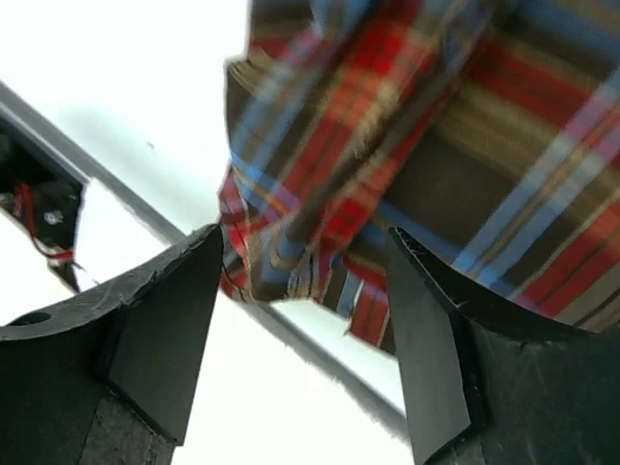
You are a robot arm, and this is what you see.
Which way to the plaid cloth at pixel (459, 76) from the tool tip, left or right?
A. right B. left
Answer: A
Is the gripper going to be short of the plaid cloth even after moving 2 inches in the direction it points?
A. No B. Yes
Answer: B
